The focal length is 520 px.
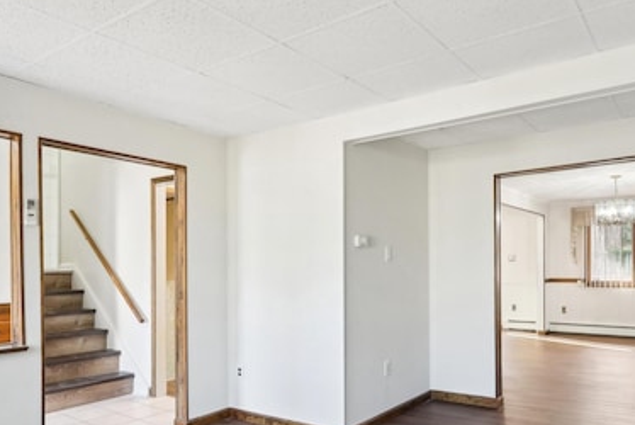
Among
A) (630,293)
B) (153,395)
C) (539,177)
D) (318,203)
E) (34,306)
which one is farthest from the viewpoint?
(630,293)

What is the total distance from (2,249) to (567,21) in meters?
4.69

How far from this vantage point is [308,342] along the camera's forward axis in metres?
4.00

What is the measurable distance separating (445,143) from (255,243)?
2042mm

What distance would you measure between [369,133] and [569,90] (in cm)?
135

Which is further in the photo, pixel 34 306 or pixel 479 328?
pixel 479 328

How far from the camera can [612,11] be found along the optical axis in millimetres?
2453

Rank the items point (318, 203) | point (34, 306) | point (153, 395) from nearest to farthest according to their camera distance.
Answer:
point (34, 306) < point (318, 203) < point (153, 395)

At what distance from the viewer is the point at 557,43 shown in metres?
2.78

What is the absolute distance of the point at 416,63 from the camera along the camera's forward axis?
10.0 feet

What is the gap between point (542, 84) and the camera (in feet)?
10.2

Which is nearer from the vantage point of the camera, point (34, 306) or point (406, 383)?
point (34, 306)

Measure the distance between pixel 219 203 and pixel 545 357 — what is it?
5.11m

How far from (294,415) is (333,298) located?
1024 millimetres

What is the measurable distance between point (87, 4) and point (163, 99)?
1.24 metres

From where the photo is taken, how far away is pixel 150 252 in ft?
17.3

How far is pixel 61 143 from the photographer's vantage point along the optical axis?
346 cm

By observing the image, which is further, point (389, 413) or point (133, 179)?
point (133, 179)

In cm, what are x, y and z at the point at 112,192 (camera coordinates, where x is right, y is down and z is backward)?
(-223, -19, -570)

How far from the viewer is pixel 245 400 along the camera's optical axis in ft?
14.2

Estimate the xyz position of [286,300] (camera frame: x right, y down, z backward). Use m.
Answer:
(-0.25, 0.72, -4.16)

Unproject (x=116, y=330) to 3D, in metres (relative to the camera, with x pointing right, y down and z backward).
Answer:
(-2.16, 1.28, -5.47)

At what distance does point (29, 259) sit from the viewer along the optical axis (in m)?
3.20
